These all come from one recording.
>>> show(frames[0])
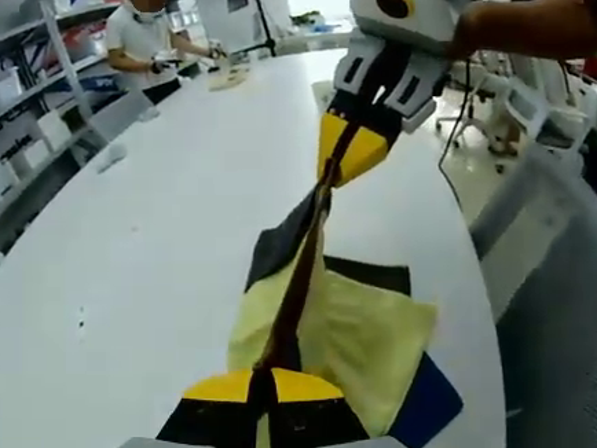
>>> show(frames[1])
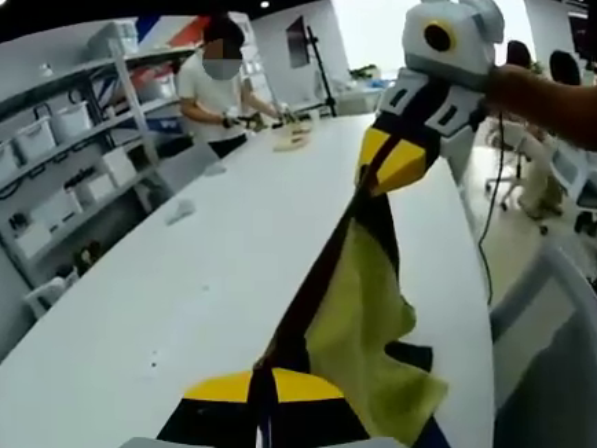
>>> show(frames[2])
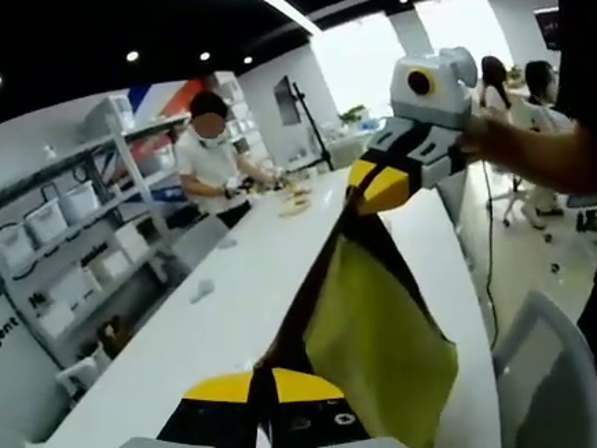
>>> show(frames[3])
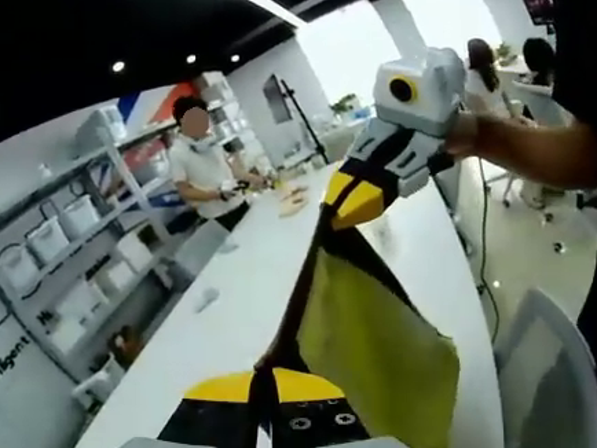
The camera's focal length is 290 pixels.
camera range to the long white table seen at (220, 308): 1053 mm
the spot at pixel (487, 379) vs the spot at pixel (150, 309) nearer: The spot at pixel (487, 379)
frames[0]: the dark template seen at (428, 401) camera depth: 230 mm
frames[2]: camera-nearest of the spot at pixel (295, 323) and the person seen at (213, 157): The spot at pixel (295, 323)
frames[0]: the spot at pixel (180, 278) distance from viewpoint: 406 mm
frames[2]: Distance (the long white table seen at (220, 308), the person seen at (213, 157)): 1100 mm
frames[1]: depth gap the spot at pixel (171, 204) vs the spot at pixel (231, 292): 596 mm
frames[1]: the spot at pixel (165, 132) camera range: 3214 mm
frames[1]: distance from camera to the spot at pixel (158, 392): 409 mm
